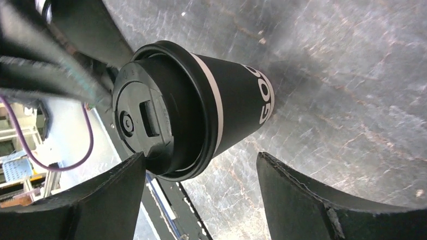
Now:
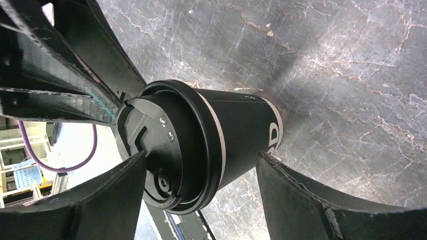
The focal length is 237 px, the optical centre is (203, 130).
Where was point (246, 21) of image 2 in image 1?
[239, 27]
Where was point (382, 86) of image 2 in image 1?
[366, 97]
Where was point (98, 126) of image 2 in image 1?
[90, 122]
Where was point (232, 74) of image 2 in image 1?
hidden
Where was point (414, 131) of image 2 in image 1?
[393, 140]
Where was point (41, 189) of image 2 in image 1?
[32, 182]
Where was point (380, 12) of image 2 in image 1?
[365, 28]
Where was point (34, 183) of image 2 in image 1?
[24, 176]
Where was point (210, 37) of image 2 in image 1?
[203, 41]
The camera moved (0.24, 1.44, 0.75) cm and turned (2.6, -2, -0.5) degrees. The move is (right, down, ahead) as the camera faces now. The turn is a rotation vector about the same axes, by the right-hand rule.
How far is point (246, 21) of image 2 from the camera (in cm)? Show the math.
In image 1: (239, 27)
Lens distortion: small
With the camera's turn undone = (239, 27) rotated by (-2.6, 2, 0.5) degrees = (248, 39)
Shift in y = 39 - 21 = 18 px
Pixels from centre = 39 - 130 = -91 px
Depth = (focal length * move down - pixels from centre * move ahead) / shift = (237 * 1.44 - (-91) * 0.75) / 18 = (341.28 - (-68.25)) / 18 = 409.53 / 18 = 22.8 cm
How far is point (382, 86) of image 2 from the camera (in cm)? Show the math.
In image 1: (366, 97)
Lens distortion: small
With the camera's turn undone = (366, 97) rotated by (-2.6, 2, 0.5) degrees = (378, 109)
Shift in y = 109 - 86 = 23 px
Pixels from centre = 109 - 130 = -21 px
Depth = (focal length * move down - pixels from centre * move ahead) / shift = (237 * 1.44 - (-21) * 0.75) / 23 = (341.28 - (-15.75)) / 23 = 357.03 / 23 = 15.5 cm
